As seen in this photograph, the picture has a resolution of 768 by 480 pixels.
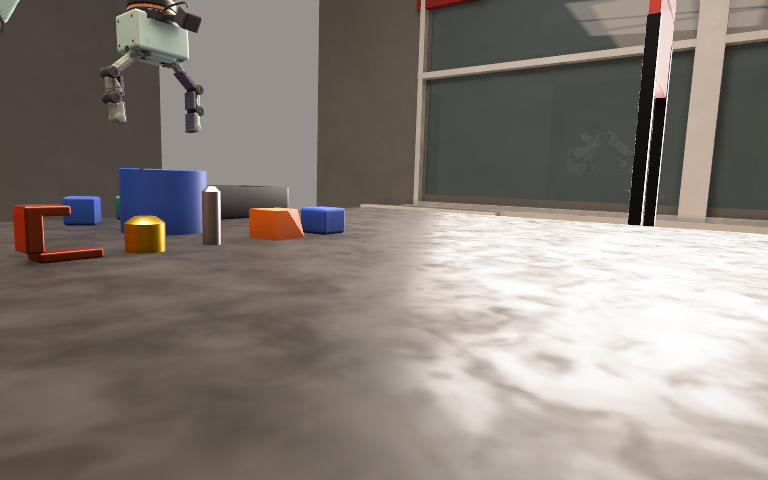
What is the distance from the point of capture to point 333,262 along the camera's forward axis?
405 millimetres

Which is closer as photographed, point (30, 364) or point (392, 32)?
point (30, 364)

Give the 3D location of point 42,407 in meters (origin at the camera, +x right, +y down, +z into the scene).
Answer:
(-0.102, 0.050, 0.140)

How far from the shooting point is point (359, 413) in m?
0.14

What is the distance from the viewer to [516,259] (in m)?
0.45

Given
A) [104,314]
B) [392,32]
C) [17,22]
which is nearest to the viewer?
[104,314]

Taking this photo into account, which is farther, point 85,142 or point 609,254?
point 85,142

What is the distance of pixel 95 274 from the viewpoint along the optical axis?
0.33 meters

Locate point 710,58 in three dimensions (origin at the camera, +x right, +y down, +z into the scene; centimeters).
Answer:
(145.5, -80.9, 209.9)

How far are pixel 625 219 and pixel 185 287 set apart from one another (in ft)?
7.85

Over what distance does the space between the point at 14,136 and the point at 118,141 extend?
2.704 feet

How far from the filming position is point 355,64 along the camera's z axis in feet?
10.83

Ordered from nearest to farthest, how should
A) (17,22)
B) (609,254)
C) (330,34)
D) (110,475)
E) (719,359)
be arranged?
(110,475), (719,359), (609,254), (330,34), (17,22)

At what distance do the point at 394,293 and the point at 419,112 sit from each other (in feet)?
9.27

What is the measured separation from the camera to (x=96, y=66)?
430.3 centimetres

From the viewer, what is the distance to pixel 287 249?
1.549 feet

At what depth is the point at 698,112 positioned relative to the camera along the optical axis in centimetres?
214.0

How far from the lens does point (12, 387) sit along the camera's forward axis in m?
0.15

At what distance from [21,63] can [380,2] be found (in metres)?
3.03

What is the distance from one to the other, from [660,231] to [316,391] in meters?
0.83

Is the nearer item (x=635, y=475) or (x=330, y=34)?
(x=635, y=475)

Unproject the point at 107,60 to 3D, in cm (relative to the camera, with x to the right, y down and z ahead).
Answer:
(-256.8, -166.7, 437.4)

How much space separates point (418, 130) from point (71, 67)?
328.3cm
